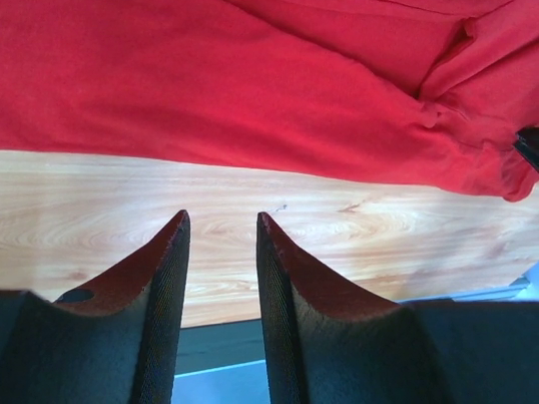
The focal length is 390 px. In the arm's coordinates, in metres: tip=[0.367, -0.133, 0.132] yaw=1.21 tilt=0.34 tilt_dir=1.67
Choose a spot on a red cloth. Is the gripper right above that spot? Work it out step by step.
Red cloth: at (364, 52)
Going straight down, the gripper lands at: (165, 78)
Offset right in the image ≈ 0.134 m
Offset up in the image ≈ 0.000 m
Image right, in the arm's axes = (cos(yaw), sin(yaw)) = (cos(1.21), sin(1.21)) = (0.353, 0.936)
Image up, in the arm's axes = (-sin(yaw), cos(yaw)) = (-0.936, 0.353)
Move = offset right × image right + offset up × image up = 0.134 × (0.353, 0.936) + 0.000 × (-0.936, 0.353) = (0.047, 0.125) m
Goal = tip + move = (0.367, -0.133) + (0.047, 0.125) = (0.414, -0.008) m
Distance to move = √(0.047² + 0.125²) = 0.134 m
Lined up (within 0.02 m)? 0.134 ≥ 0.02, so no
